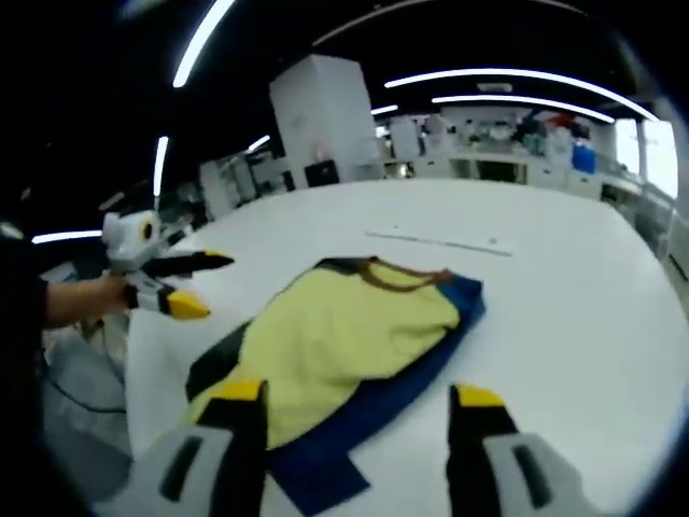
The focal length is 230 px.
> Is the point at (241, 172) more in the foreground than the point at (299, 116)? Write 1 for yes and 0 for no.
0
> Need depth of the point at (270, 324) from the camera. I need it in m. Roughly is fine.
About 0.2 metres
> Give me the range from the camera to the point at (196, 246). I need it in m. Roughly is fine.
About 0.9 metres
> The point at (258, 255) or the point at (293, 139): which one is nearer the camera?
The point at (258, 255)
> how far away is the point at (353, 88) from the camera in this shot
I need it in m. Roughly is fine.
About 2.3 metres
